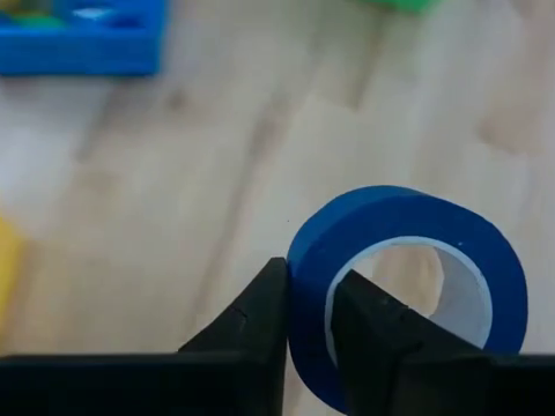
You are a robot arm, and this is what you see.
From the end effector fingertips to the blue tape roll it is 2.8 cm.
